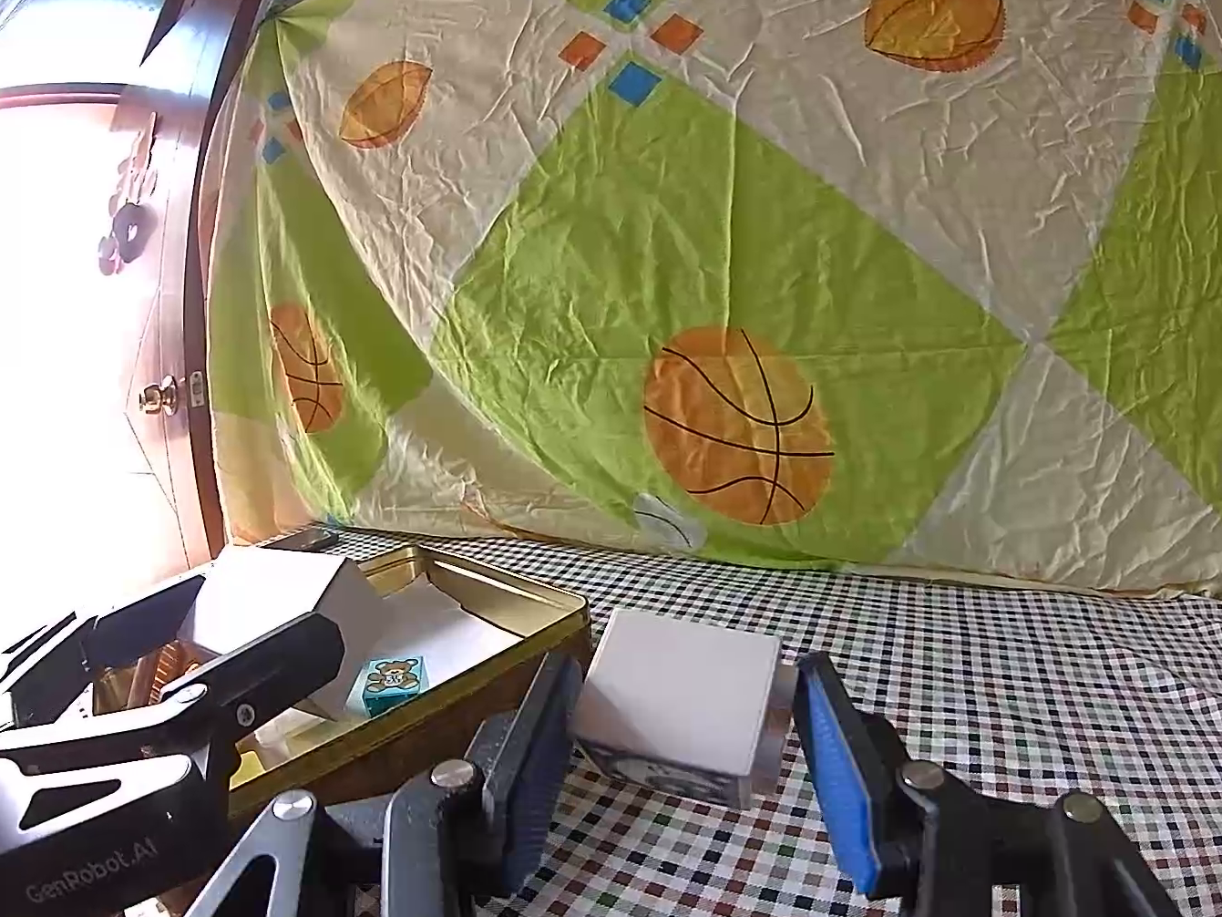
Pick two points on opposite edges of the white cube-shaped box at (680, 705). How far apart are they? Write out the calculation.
Real size ≈ 4.3 cm
Opposite edges: (584, 683), (787, 730)
Size in pixels = √((787 - 584)² + (730 - 683)²) = 208 px
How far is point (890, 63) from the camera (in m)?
0.32
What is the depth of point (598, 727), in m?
0.10
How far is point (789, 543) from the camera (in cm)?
45.9
